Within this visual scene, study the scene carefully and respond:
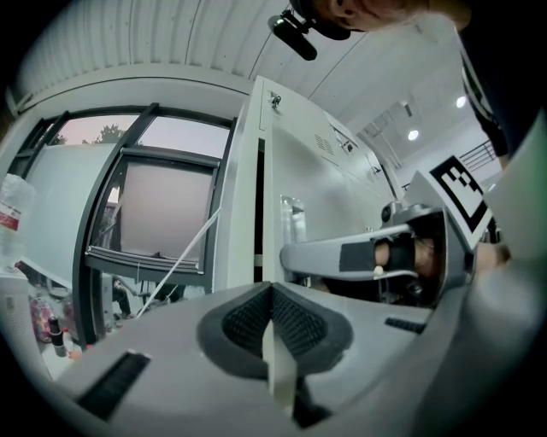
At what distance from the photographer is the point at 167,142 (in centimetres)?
86.2

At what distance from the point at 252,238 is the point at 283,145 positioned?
0.153 metres

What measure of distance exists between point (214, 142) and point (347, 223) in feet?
4.359

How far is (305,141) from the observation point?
0.296 meters

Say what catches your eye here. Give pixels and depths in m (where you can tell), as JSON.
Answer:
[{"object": "handle", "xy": [292, 224], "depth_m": 0.144}, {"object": "dark-framed window", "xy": [162, 222]}]

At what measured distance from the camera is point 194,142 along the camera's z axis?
0.983m

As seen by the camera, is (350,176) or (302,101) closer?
(350,176)

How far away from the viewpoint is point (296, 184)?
0.571 ft

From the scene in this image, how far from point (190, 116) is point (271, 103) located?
1352 mm

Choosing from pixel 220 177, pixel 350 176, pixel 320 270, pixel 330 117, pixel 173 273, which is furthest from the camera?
pixel 220 177

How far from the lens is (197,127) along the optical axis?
104.8cm

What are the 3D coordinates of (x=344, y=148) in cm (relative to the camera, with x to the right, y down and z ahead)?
(27.6, -26.9, 42.2)

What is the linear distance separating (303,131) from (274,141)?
0.660 ft

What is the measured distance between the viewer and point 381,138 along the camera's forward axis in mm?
3499

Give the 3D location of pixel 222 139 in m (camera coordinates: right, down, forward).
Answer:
(-0.500, -0.797, 1.125)

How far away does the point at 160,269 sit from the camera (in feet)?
1.889

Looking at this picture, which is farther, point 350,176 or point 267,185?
point 350,176

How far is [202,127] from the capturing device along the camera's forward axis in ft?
3.525
